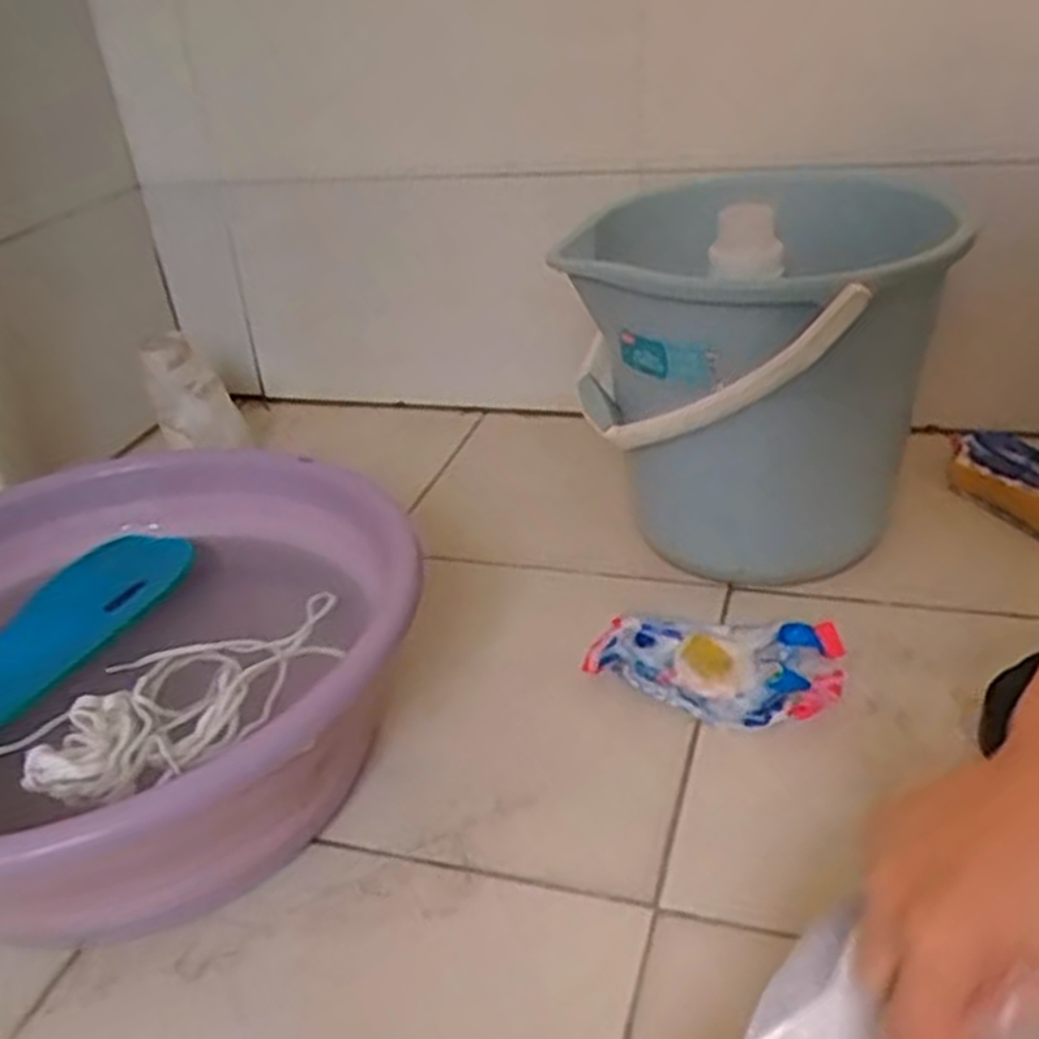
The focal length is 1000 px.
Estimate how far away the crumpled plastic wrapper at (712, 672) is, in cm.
68.4
